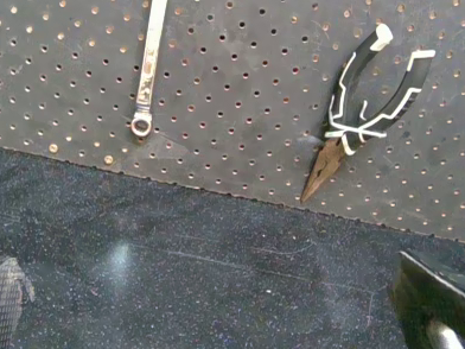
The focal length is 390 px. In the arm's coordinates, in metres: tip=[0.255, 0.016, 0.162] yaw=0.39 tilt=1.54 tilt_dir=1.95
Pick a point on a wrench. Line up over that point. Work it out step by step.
Wrench: pixel (154, 29)
Going straight down, the gripper lands: below the image
Offset right in the image ≈ -0.049 m
Offset up in the image ≈ 0.239 m
Image right, in the arm's axes = (cos(yaw), sin(yaw)) = (cos(0.39), sin(0.39)) = (0.925, 0.380)
Image up, in the arm's axes = (-sin(yaw), cos(yaw)) = (-0.380, 0.925)
Move = offset right · image right + offset up · image up = -0.049 · (0.925, 0.380) + 0.239 · (-0.380, 0.925) = (-0.136, 0.202) m
New position = tip + move = (0.255, 0.016) + (-0.136, 0.202) = (0.119, 0.218) m
Length of the move = √((-0.136)² + 0.202²) = 0.244 m
Already lined up (within 0.02 m)? 0.244 ≥ 0.02, so no
